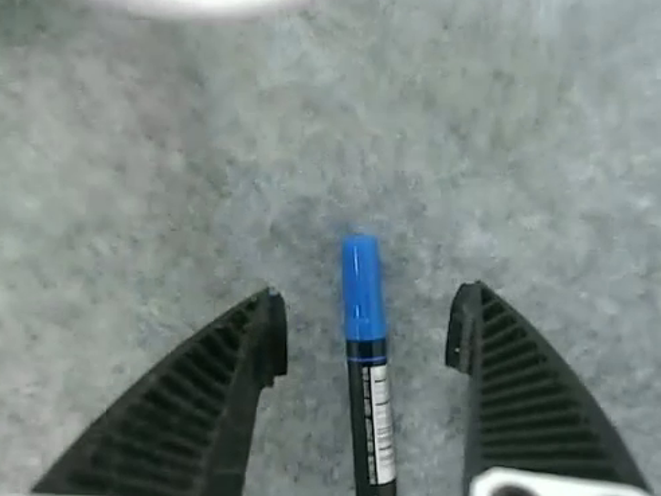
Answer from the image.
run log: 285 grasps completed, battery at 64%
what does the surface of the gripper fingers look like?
dark with ridges

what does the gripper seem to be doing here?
It seems to be lining up to grasp a marker.

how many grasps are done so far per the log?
The log says 285 grasps are completed.

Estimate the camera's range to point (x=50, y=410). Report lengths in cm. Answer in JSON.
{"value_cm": 16.2}

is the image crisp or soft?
soft and a bit blurry

